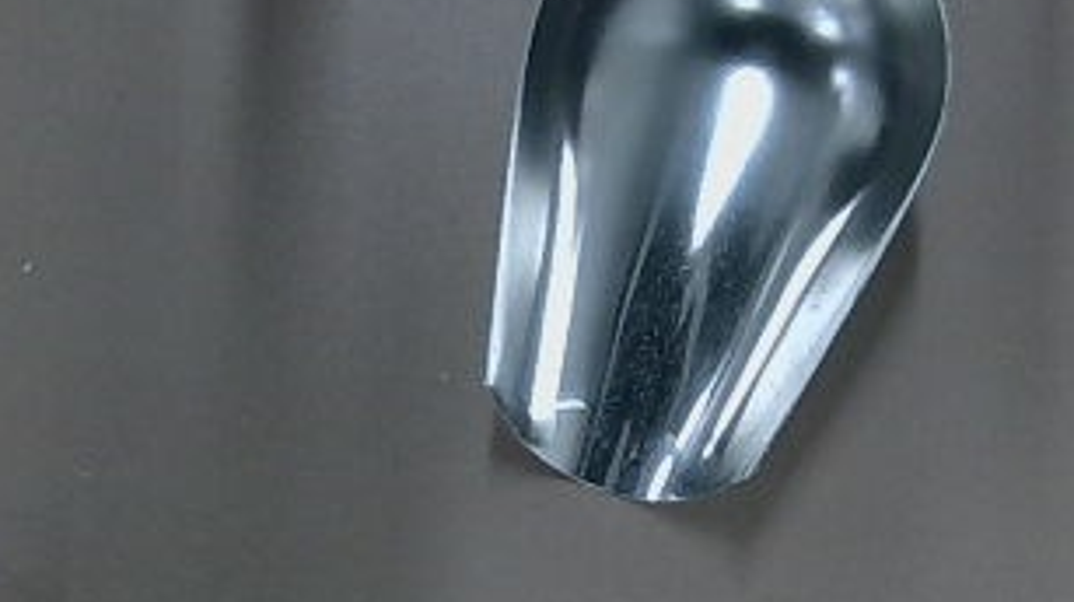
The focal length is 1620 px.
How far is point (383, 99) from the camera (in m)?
0.41
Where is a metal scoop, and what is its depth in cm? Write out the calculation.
Pixel: (736, 75)
Opposite edges: (529, 49), (934, 130)
Span in pixels = √((934 - 529)² + (130 - 49)²) = 413 px
Physical span ≈ 9.5 cm
Depth = focal length · physical span / span in pixels = 1620 · 9.5 / 413 = 37.3 cm
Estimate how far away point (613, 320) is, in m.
0.38
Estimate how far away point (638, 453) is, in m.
0.39
